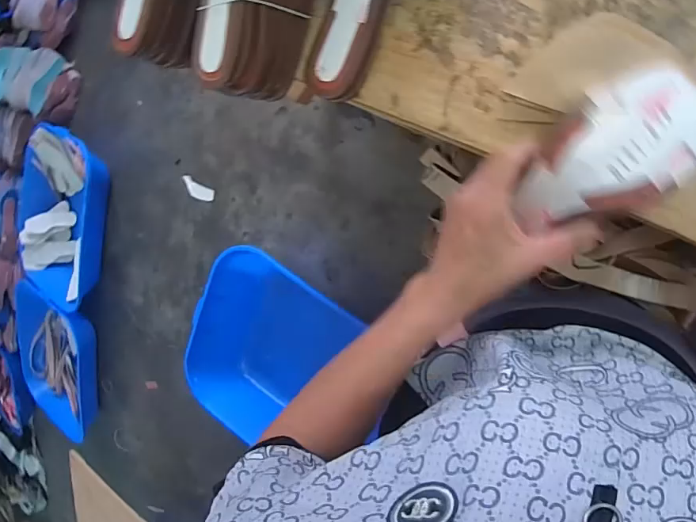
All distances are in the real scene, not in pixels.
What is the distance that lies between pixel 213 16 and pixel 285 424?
339mm

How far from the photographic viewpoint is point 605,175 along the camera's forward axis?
275 mm

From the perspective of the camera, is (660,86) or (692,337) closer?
(660,86)

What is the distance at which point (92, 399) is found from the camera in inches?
75.21

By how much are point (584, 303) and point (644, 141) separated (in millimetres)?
213

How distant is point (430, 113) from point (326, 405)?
0.257 meters

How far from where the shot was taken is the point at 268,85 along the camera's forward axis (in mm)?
444

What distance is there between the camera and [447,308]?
0.346 metres

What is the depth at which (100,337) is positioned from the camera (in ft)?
6.162

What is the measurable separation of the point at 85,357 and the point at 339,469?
6.358 feet

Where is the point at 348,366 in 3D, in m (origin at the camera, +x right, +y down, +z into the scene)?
(-0.002, 0.081, 0.374)

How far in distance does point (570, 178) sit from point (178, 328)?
5.263ft

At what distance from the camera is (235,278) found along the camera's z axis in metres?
1.331

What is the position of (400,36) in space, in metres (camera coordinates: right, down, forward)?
(0.042, -0.202, 0.406)

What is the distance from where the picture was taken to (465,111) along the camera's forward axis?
0.387m

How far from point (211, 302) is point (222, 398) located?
0.306 metres

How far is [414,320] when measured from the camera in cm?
35.3

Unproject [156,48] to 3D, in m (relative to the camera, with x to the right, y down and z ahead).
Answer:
(-0.200, -0.197, 0.424)

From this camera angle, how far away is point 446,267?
0.348 meters

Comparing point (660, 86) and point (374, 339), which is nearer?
point (660, 86)
